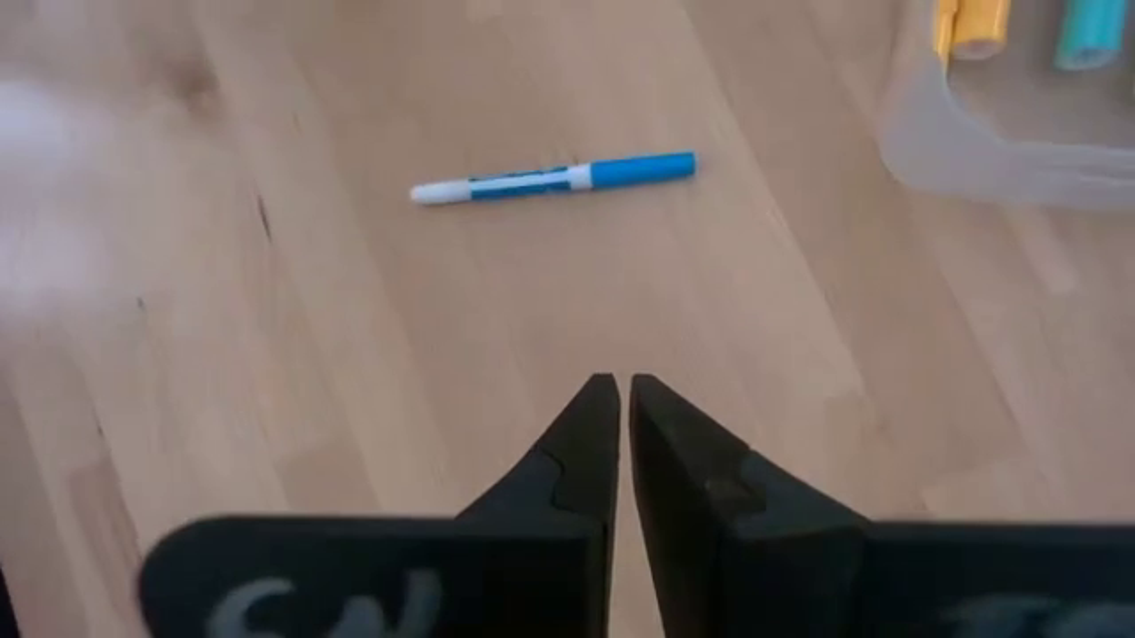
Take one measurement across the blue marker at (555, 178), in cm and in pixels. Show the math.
Physical span ≈ 13.7 cm
Edge pixels: (411, 193), (695, 165)
Apparent span = √((695 − 411)² + (193 − 165)²) = 285 px
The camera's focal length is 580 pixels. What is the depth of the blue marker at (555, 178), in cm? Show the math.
Distance = focal length × physical span / apparent span = 580 × 13.7 / 285 = 27.9 cm
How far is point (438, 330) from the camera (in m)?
0.28
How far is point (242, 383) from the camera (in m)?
0.30
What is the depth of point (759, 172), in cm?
26.1
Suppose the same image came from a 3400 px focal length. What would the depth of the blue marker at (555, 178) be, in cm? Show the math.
Distance = focal length × physical span / apparent span = 3400 × 13.7 / 285 = 163.4 cm
